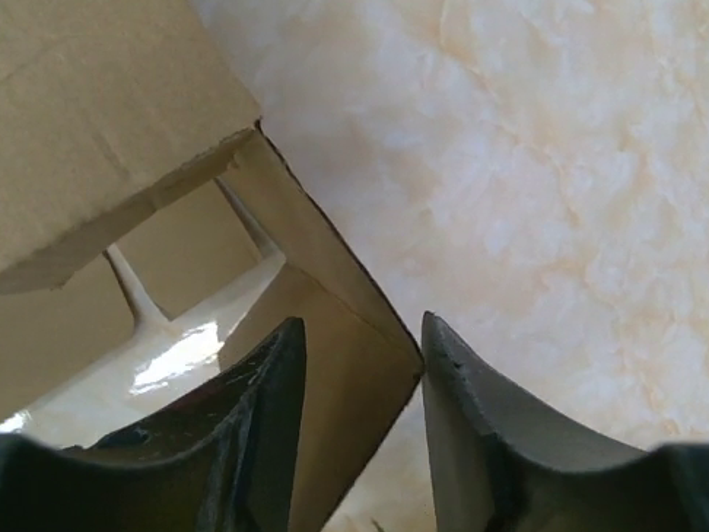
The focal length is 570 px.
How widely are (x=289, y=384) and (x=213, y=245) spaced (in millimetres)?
182

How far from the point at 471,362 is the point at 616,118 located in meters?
0.279

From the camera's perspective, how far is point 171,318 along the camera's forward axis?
290mm

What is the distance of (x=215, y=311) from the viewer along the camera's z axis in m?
0.295

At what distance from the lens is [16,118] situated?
9.6cm

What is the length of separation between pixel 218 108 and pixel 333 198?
194 millimetres

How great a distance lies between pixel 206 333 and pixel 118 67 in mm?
211

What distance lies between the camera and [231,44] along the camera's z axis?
0.272 metres

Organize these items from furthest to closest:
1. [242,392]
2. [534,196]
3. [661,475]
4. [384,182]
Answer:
[534,196] → [384,182] → [242,392] → [661,475]

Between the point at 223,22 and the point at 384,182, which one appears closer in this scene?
the point at 223,22

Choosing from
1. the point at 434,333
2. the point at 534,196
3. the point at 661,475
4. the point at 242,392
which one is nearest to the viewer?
the point at 661,475

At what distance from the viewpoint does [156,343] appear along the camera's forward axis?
290 millimetres

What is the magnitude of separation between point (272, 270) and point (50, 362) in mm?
114

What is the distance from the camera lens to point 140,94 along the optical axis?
0.331 ft

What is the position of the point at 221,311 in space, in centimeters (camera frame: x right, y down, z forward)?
(-6.8, 2.3, 29.5)

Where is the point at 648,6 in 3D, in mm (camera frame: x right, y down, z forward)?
(173, -153, 323)

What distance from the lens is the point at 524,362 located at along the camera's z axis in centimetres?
34.7

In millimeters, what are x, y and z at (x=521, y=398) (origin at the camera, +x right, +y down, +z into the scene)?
(28, 22, 93)

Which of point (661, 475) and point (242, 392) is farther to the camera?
point (242, 392)

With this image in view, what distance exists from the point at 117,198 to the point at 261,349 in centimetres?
4.1

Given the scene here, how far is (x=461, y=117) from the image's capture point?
30.8cm

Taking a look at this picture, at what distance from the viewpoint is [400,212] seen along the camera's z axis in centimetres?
30.9

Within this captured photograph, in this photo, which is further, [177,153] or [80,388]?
[80,388]
